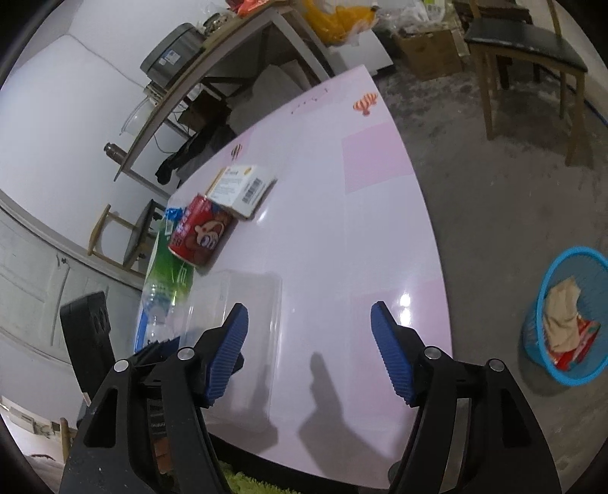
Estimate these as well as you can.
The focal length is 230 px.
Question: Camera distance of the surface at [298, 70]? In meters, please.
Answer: It's about 1.013 meters away.

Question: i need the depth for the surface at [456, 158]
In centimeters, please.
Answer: Its depth is about 65.5 centimeters.

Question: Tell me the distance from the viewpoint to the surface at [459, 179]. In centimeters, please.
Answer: I'd say 62.0 centimeters.

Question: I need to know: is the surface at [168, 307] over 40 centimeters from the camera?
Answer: No

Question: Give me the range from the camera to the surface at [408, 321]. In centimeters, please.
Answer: About 12.1 centimeters.

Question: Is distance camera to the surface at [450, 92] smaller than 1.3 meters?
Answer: Yes

